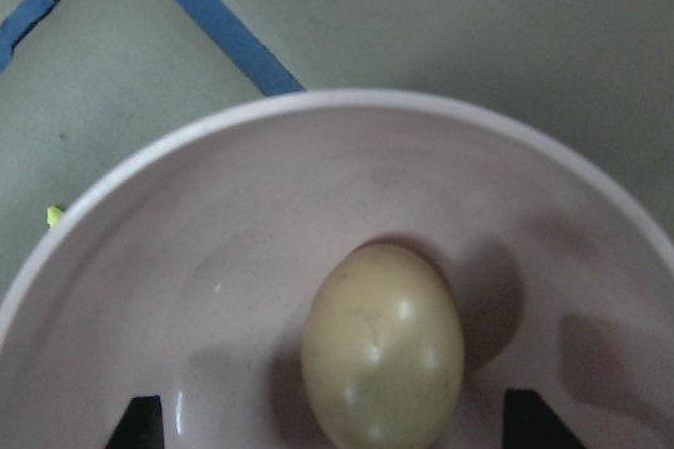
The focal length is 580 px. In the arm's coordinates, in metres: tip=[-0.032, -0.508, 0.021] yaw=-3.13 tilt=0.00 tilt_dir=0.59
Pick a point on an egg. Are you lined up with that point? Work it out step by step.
Egg: at (382, 354)
Where the gripper would land: (329, 411)
Gap right in the image ≈ 0.011 m
Gap up in the image ≈ 0.022 m
Image right, in the arm's axes = (cos(yaw), sin(yaw)) = (cos(-3.13), sin(-3.13)) = (-1.000, -0.012)
Image up, in the arm's axes = (-sin(yaw), cos(yaw)) = (0.012, -1.000)
Move = gap right × image right + gap up × image up = 0.011 × (-1.000, -0.012) + 0.022 × (0.012, -1.000) = (-0.011, -0.022) m
New position = tip + move = (-0.032, -0.508) + (-0.011, -0.022) = (-0.043, -0.530) m
Length of the move = √((-0.011)² + (-0.022)²) = 0.025 m
Lined up (within 0.02 m)? 0.025 ≥ 0.02, so no
